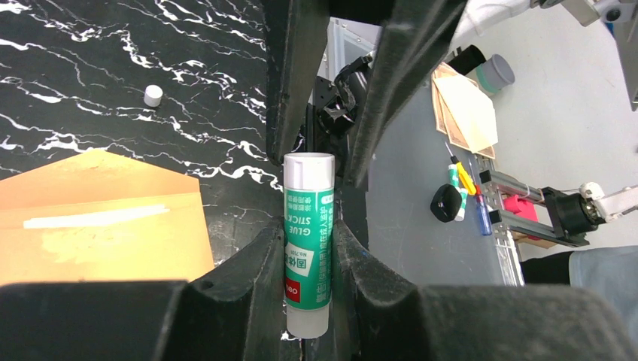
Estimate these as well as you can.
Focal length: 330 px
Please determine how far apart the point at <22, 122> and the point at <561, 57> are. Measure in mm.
2833
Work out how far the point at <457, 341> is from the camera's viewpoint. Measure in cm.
3.0
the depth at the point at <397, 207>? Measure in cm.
61.3
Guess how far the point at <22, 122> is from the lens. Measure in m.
0.347
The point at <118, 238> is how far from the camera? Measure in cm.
35.1
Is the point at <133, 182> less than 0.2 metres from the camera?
no
